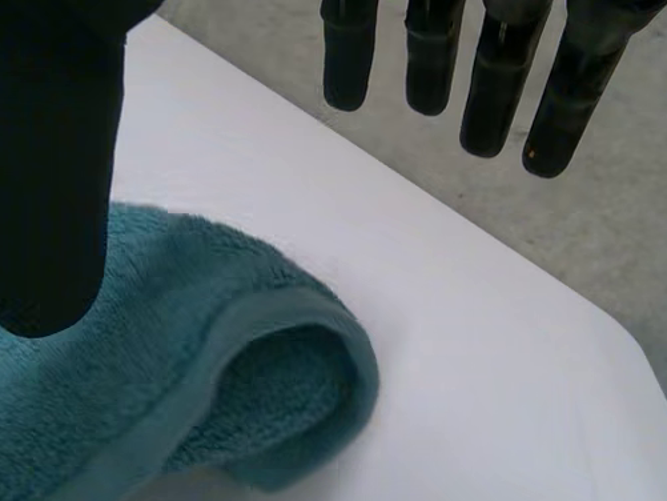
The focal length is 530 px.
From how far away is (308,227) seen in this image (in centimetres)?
38.3

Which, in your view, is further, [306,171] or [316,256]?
[306,171]

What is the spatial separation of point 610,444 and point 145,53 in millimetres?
504

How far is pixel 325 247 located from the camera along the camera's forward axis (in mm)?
373

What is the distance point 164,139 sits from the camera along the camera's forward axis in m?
0.375

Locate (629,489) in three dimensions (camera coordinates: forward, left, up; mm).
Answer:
(318, -184, -149)

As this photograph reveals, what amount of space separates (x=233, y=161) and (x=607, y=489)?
0.335 metres

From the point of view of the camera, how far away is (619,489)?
312 mm

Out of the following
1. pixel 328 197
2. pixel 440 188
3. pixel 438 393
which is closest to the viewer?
pixel 438 393

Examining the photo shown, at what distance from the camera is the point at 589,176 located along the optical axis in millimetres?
556

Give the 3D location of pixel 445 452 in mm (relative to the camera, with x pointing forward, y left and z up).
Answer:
(254, -55, -100)

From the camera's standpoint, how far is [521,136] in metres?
0.560

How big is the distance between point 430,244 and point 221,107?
0.755 ft

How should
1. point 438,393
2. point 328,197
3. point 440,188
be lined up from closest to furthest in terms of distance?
point 438,393 < point 328,197 < point 440,188

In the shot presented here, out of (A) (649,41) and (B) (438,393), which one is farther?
(A) (649,41)

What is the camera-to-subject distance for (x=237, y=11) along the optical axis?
0.592 meters

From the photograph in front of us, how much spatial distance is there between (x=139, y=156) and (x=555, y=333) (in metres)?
0.371

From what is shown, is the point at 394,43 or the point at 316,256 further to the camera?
the point at 394,43

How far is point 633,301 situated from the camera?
59.0 centimetres

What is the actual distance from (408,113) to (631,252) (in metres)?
0.288

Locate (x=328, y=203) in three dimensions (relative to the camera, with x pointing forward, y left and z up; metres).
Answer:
(0.436, 0.004, 0.039)

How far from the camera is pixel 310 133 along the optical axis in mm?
559

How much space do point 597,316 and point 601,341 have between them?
0.215 ft
